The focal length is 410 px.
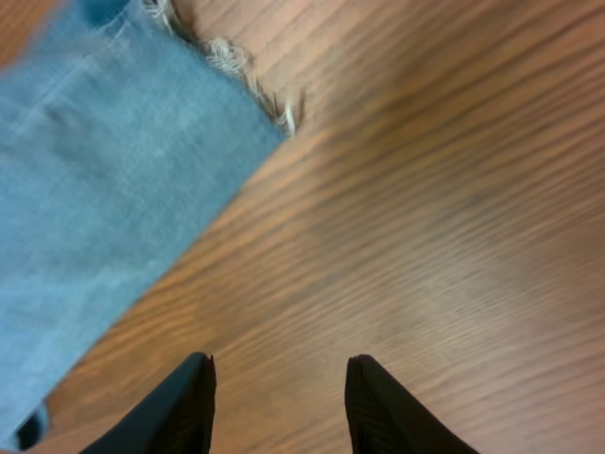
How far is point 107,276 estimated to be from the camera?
0.806 feet

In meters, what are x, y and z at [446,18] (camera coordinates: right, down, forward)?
(0.062, -0.090, 0.179)

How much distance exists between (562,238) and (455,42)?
112mm

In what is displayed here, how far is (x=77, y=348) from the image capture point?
0.27 meters

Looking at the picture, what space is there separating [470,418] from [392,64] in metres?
0.22

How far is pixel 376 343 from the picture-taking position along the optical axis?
25.0 centimetres

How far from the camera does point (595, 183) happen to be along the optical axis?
7.89 inches

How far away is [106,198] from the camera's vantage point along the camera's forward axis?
22.5cm

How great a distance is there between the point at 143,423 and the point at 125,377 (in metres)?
0.26

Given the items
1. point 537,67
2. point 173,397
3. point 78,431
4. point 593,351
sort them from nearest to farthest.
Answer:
point 173,397 → point 537,67 → point 593,351 → point 78,431

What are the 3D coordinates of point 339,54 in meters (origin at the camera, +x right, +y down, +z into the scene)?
(0.017, -0.079, 0.188)

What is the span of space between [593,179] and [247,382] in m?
0.23

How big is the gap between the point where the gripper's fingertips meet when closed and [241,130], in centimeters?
14.1

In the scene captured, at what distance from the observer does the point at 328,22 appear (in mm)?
183

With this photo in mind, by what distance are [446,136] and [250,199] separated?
0.10 meters

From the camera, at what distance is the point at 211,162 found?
0.701 feet

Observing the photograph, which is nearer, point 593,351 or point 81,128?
point 81,128

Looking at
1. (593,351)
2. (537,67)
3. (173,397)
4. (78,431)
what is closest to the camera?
(173,397)

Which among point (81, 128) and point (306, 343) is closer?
point (81, 128)

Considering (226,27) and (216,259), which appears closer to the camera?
(226,27)

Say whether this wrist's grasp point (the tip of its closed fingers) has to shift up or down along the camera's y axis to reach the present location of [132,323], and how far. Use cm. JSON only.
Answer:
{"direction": "down", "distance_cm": 2.9}

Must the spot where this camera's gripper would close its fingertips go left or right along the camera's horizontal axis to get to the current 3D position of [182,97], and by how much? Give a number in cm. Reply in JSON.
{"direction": "left", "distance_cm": 5.5}

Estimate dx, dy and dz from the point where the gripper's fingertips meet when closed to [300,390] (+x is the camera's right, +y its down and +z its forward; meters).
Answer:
(0.004, 0.074, 0.176)

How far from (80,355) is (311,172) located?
8.26 inches

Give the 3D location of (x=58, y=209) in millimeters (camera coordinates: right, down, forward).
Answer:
(-142, -10, 229)

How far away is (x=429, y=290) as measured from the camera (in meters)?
0.23

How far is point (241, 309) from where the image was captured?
0.25 m
